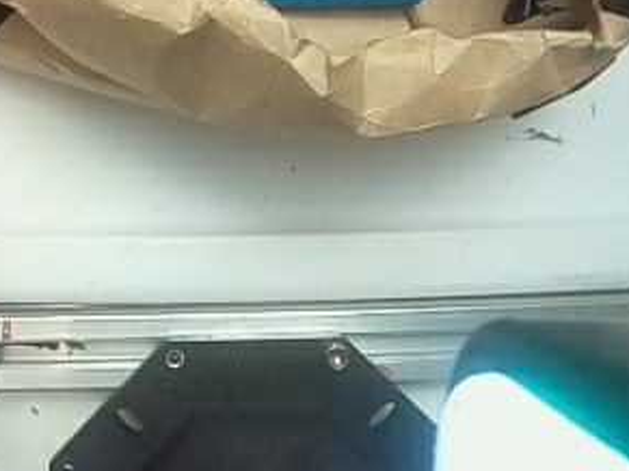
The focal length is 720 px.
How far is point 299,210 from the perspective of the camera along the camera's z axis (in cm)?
27.5

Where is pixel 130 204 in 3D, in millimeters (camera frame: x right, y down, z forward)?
(-68, -11, 263)

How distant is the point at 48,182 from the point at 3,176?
18 mm

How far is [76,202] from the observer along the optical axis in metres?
0.259

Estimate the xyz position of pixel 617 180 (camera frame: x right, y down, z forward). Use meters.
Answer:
(0.117, -0.022, 0.299)

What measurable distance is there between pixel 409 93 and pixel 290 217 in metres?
0.095

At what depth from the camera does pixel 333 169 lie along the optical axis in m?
0.276

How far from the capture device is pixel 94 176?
0.260 m

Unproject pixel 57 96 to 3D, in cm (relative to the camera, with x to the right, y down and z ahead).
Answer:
(-9.5, -5.1, 25.5)

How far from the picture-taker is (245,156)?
0.270 meters

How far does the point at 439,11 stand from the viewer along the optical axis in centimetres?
29.1

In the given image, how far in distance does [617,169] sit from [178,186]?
6.71 inches

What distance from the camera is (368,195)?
0.918ft

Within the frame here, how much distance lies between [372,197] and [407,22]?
0.236ft

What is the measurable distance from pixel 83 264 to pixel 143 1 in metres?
0.126

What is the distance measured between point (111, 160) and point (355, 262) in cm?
10.0

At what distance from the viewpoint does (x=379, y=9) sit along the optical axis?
0.282 m

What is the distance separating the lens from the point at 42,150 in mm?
255
